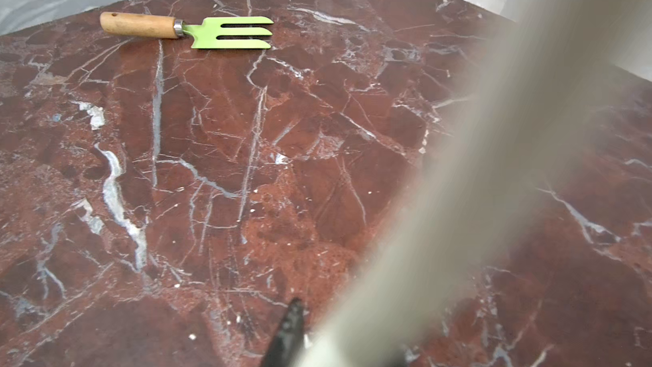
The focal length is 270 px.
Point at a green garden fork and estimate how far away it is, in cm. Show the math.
Pixel: (118, 23)
Edge pixels: (103, 28), (271, 33)
Apparent size = √((271 - 103)² + (33 - 28)²) = 168 px
True size ≈ 18.9 cm
Distance from the camera = focal length · true size / apparent size = 270 · 18.9 / 168 = 30.4 cm
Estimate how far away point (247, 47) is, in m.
0.313
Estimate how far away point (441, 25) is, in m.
0.353
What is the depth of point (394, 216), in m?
0.197
